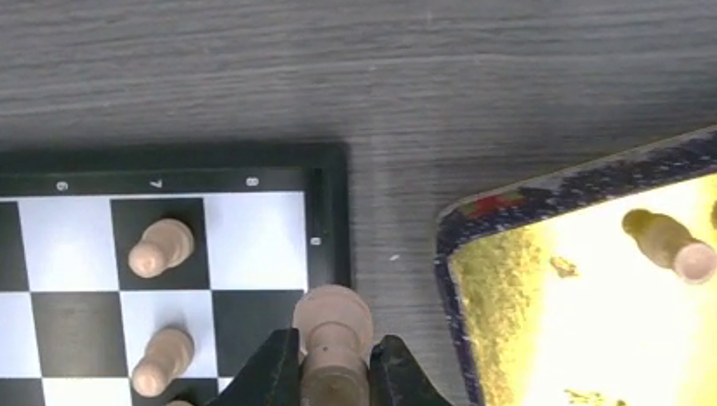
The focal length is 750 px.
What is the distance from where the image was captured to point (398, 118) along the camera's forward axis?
253mm

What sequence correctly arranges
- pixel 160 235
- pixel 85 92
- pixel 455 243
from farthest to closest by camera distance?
pixel 85 92
pixel 160 235
pixel 455 243

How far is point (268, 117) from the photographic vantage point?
25.5 cm

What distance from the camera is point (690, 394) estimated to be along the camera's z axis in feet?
0.855

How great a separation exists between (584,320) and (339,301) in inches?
5.17

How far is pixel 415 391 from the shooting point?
0.339 feet

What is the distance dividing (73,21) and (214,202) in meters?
0.077

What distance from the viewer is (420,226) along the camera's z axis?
259 mm

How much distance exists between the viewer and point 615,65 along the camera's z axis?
0.808ft

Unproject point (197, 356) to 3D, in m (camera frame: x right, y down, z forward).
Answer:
(-0.055, 0.053, 0.254)

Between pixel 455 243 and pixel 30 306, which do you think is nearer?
pixel 455 243

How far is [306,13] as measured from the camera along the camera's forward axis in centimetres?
24.8

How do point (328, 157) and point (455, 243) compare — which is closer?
point (455, 243)

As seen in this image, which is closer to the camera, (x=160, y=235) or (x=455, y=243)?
(x=455, y=243)

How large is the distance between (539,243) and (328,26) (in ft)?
0.328

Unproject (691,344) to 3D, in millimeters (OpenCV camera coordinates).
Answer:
(115, 49, 258)

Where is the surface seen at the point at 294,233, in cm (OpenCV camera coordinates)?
(-2.1, 1.0, 24.5)

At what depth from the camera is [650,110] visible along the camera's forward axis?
9.78 inches

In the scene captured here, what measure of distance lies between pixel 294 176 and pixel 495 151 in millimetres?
68

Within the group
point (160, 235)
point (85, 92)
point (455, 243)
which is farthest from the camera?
point (85, 92)

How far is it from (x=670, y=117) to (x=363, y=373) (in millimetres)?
161

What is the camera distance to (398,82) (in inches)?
9.87

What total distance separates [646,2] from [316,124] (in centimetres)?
11.2
